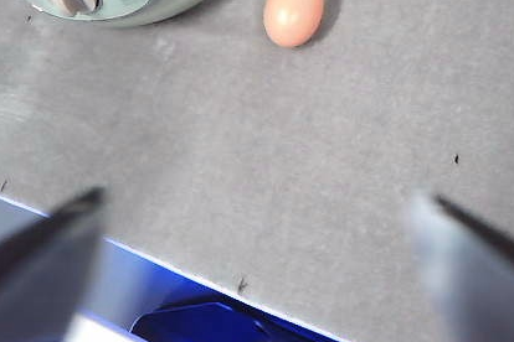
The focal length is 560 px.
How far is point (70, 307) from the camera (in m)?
0.11
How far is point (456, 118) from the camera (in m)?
0.37
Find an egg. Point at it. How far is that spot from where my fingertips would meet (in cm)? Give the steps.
Where the fingertips would meet: at (261, 200), depth ≈ 13.4 cm
Egg: at (294, 1), depth ≈ 39.5 cm
Ahead = object depth − fingertip depth = 39.5 − 13.4 = 26.1 cm
Right of the fingertips ≈ 2.3 cm
Down from the fingertips ≈ -9.0 cm
Straight-line distance = √(ahead² + right² + down²) = √(26.1² + 2.3² + (-9.0)²) = 27.7 cm
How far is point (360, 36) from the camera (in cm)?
41.1
